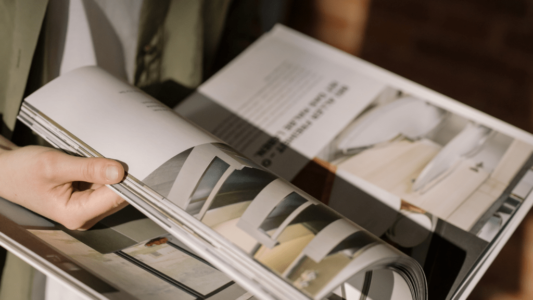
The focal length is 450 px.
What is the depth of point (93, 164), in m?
0.32
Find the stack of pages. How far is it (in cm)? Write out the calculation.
Location: (193, 214)
Opposite edges: (20, 118), (423, 297)
Size in the image = √((423 - 20)² + (297 - 118)²) = 441 px
Physical size ≈ 32.0 cm
Depth = focal length × physical size / size in the image = 450 × 32.0 / 441 = 32.7 cm
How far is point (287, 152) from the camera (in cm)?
45.1
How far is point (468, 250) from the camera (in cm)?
37.6
